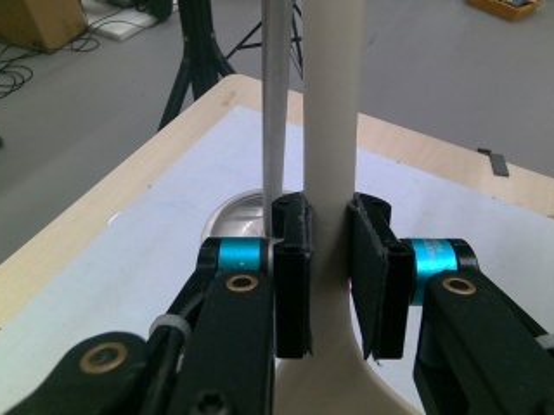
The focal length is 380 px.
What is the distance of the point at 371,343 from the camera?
8.1 cm

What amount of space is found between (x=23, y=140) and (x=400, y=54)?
1.774m

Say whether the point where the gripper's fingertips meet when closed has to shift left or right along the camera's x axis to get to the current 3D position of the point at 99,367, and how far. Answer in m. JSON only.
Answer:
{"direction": "left", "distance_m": 0.039}

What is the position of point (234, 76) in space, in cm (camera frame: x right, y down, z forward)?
(-7.2, -22.6, 65.0)

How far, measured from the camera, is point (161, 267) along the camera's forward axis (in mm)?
387

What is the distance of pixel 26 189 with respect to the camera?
4.228 feet

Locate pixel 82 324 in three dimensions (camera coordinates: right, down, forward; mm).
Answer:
(-176, 106, 346)

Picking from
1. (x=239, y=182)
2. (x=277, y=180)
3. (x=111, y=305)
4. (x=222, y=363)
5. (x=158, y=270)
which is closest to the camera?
(x=222, y=363)

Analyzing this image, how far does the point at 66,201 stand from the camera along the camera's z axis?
1.258 m

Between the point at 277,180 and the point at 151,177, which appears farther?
the point at 151,177

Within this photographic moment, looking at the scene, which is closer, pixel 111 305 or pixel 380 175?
pixel 111 305

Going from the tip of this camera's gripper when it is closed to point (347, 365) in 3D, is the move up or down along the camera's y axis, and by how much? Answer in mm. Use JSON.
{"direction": "down", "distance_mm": 37}

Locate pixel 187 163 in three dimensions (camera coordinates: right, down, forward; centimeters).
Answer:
(-11.3, -5.6, 48.3)

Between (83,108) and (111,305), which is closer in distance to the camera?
(111,305)

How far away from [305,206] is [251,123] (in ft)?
1.510

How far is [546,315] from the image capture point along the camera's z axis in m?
0.362

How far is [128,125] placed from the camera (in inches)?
59.79

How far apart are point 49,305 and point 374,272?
0.371 metres

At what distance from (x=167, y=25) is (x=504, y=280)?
85.49 inches

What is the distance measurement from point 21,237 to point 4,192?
22.8 cm

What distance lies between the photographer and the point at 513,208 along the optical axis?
45.1cm

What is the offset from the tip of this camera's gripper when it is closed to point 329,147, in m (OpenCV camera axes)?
(0.000, -0.023, -0.018)

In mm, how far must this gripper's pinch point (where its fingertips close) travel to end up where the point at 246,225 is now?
312

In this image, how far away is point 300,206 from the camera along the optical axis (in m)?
0.098

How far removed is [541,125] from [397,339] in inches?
75.90

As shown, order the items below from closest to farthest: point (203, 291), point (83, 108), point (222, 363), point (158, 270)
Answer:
point (222, 363), point (203, 291), point (158, 270), point (83, 108)

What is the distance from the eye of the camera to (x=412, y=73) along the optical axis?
1834 mm
